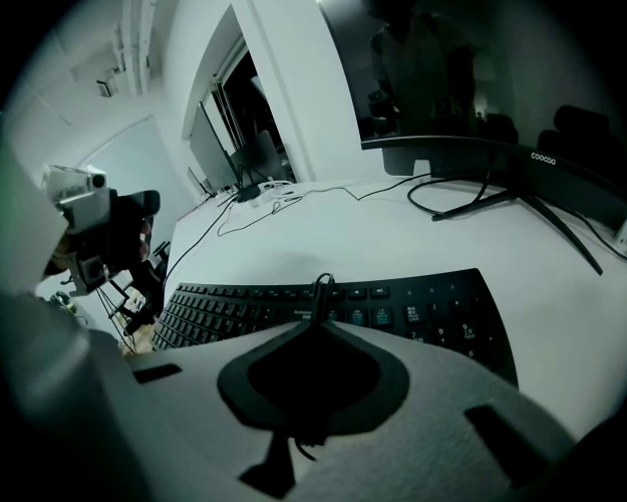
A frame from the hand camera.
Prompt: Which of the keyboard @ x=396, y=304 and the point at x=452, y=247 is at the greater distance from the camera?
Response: the point at x=452, y=247

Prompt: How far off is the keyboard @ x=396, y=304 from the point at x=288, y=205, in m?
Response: 0.391 meters

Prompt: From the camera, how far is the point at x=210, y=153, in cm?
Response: 56.7 centimeters

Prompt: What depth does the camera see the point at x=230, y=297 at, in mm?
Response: 173 millimeters

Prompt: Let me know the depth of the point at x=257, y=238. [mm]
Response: 336 millimeters

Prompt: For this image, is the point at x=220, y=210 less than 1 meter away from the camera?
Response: yep

